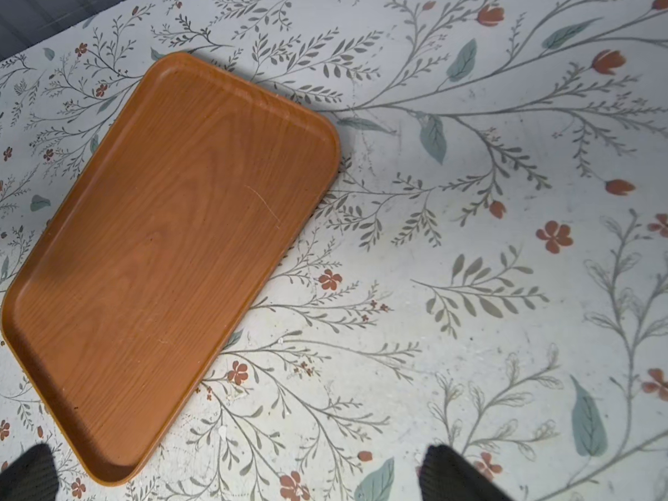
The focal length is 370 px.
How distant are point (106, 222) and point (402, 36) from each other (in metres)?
0.285

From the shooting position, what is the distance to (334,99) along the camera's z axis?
0.978 ft

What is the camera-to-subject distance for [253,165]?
0.961 feet

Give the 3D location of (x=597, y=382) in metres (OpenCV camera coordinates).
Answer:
(0.129, 0.063, 0.227)

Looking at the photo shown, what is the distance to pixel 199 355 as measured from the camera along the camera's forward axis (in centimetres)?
26.3

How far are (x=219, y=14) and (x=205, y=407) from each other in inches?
13.00

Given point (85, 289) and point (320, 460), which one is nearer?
point (320, 460)

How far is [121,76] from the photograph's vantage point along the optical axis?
356 millimetres

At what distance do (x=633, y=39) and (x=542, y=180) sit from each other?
0.303 ft

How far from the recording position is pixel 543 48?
27.7 centimetres

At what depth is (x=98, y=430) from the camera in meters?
0.263

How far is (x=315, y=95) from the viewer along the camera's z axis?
30.2cm

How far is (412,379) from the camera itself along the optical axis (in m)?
0.241

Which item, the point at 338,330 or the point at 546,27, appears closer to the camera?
the point at 338,330

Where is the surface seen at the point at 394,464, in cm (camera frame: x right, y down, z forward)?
(3.2, 11.6, 23.1)

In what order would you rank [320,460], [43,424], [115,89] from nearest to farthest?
1. [320,460]
2. [43,424]
3. [115,89]

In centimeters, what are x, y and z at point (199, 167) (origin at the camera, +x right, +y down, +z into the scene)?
(-11.5, -6.7, 30.3)

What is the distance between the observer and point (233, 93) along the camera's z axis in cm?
31.4

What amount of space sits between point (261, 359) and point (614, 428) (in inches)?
7.44

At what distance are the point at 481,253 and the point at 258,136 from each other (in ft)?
0.580

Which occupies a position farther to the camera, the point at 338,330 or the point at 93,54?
the point at 93,54

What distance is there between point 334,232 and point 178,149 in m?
0.160

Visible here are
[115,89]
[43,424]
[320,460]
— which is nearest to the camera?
[320,460]
